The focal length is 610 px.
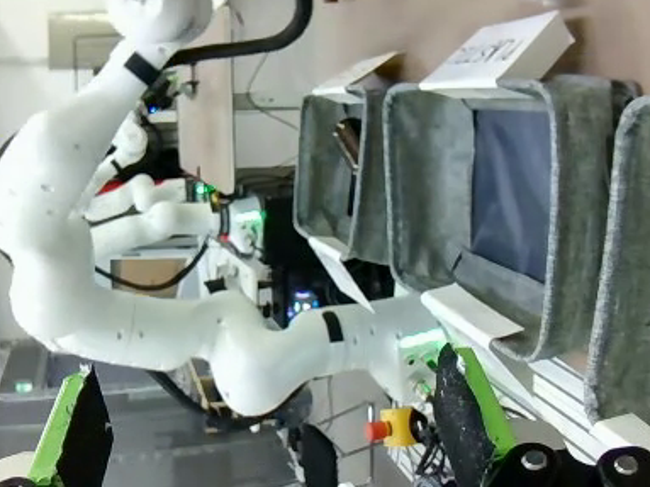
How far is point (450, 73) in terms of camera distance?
55.7cm

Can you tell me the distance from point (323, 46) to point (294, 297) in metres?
1.246

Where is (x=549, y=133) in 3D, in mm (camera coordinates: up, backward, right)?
(103, -559, 215)

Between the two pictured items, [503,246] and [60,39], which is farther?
[60,39]

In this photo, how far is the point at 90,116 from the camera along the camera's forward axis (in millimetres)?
601

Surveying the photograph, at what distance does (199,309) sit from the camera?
886mm

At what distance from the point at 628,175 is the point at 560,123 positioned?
7.1cm

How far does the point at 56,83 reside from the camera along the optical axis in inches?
204.90

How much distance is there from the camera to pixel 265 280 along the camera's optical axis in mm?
2164

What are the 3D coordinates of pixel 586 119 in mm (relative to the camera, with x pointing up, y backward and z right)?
(90, -430, 197)

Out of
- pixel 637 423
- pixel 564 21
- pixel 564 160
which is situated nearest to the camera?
pixel 637 423

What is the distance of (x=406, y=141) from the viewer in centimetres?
69.1

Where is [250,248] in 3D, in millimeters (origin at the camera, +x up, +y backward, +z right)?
(-18, -2124, -256)

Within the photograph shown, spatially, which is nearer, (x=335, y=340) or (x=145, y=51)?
(x=145, y=51)

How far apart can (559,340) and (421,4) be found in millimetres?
481

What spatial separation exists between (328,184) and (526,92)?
58.2 cm

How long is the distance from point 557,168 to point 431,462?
75.1 centimetres

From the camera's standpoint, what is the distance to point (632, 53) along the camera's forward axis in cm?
45.0

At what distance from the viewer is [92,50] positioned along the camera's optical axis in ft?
17.065

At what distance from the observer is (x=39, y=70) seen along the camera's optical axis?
5.114m

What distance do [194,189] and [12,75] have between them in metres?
3.797

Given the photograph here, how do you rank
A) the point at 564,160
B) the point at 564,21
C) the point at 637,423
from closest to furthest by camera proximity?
1. the point at 637,423
2. the point at 564,160
3. the point at 564,21

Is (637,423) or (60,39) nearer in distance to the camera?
(637,423)
